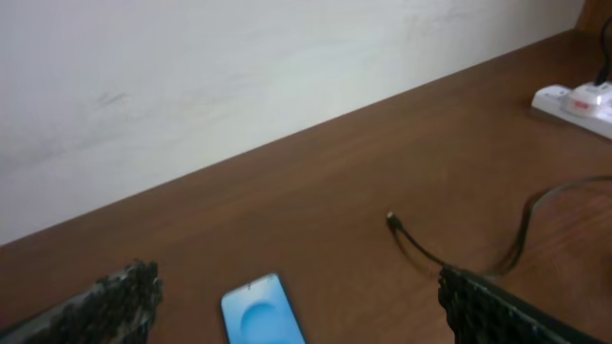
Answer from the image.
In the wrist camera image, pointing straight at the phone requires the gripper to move down.
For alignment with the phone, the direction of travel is left.
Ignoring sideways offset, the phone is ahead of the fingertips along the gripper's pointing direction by 16.4 centimetres.
